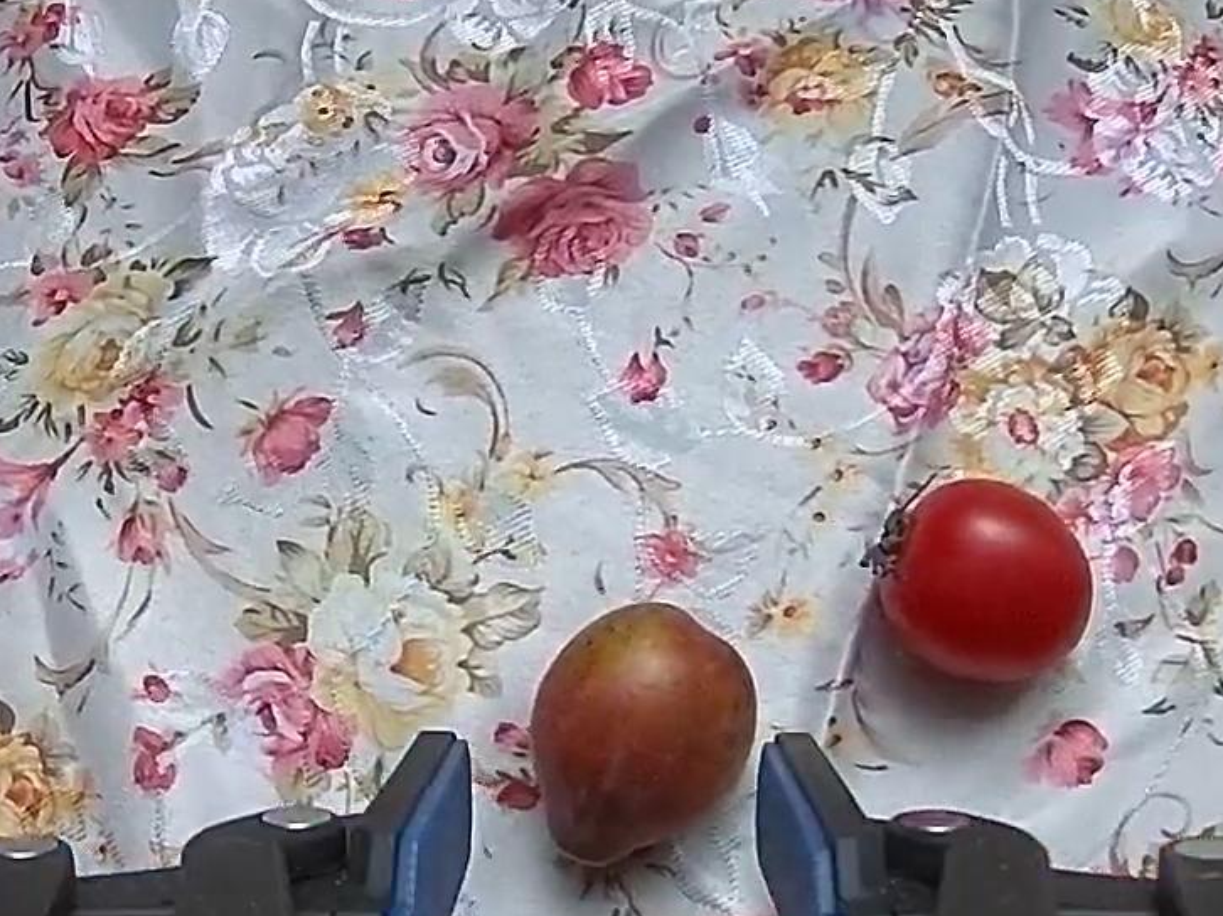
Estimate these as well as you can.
1. Measured horizontally, which is nearer the left border of the photo: the red tomato at (x=993, y=573) or the reddish-brown plum?
the reddish-brown plum
2. Looking from the camera, on which side of the red tomato at (x=993, y=573) would you find the reddish-brown plum, right or left?
left
